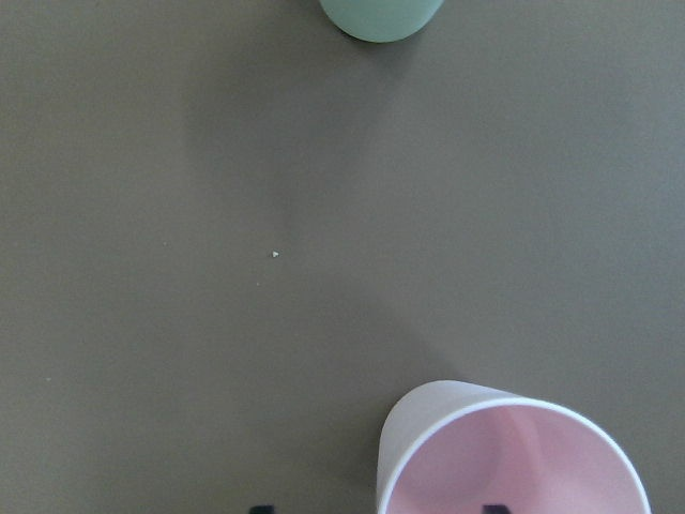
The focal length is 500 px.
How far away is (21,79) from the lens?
0.217 meters

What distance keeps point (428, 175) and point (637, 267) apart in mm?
102

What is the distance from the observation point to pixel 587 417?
219 millimetres

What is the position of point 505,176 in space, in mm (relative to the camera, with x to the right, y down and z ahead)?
(73, -37, 222)

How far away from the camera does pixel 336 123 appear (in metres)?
0.221

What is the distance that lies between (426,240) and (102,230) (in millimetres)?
141

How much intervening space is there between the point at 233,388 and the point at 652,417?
185 mm

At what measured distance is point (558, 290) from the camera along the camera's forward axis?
0.221 m

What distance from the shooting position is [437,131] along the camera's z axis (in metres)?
0.222

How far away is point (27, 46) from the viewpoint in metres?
0.217

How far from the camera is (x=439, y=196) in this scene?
0.221m

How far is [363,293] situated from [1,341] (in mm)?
156

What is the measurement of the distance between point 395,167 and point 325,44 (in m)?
0.063

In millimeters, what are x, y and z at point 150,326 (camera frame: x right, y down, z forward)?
(-83, 28, 214)

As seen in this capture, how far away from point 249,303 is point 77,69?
0.419ft

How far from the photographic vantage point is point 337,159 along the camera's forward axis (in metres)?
0.220

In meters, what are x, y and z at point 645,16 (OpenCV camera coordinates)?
(0.140, -0.112, 0.228)

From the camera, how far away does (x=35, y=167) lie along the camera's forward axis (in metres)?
0.215
